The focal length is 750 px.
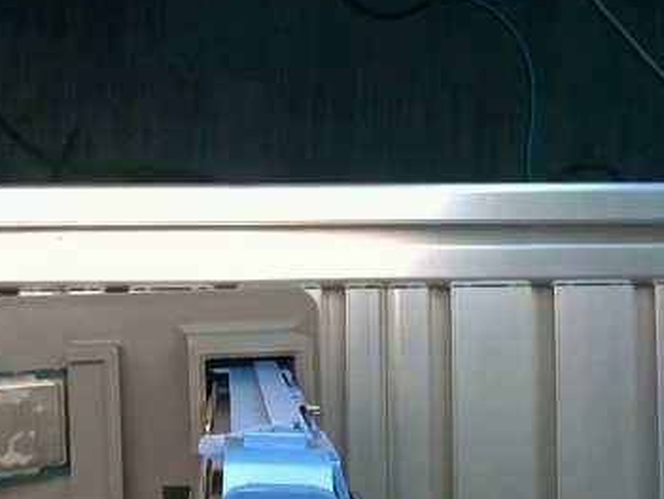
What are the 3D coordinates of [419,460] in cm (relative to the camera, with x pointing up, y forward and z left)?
(-7.8, 28.5, -3.1)

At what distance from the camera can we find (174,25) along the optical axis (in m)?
1.072

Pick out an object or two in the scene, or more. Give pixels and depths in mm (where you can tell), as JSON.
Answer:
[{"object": "disk", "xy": [263, 418]}, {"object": "processor chip", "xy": [14, 426], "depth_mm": 243}]

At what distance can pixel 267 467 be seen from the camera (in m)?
0.130

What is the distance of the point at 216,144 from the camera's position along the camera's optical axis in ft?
3.545

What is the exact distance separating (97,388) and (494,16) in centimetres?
104.5

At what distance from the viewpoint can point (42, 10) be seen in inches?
40.77

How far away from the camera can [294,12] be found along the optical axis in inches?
43.52

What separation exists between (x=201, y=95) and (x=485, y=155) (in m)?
0.432

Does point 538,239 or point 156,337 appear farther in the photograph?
point 538,239

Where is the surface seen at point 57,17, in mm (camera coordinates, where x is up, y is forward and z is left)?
(339, 1040, 399)

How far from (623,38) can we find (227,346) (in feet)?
3.680

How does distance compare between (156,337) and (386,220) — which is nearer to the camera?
(156,337)

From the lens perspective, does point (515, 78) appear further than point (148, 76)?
Yes

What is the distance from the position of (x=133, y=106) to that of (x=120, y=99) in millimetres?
22

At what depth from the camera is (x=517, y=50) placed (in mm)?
1165

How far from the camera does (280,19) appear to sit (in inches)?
43.36

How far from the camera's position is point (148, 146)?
106.2 cm
